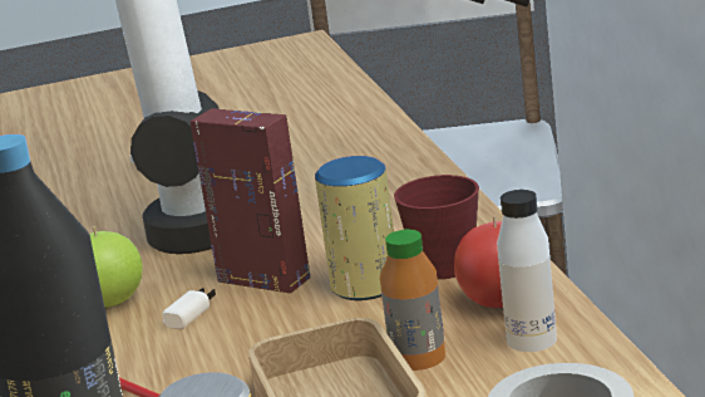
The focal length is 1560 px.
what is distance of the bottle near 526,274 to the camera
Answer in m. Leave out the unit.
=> 1.30
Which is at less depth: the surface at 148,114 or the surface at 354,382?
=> surface at 354,382
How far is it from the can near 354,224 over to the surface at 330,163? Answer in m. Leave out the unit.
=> 0.07
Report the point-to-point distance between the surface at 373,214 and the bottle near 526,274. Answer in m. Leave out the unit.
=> 0.18
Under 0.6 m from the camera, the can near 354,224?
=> no
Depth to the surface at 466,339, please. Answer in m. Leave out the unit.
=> 1.36
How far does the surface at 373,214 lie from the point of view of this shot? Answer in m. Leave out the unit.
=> 1.42
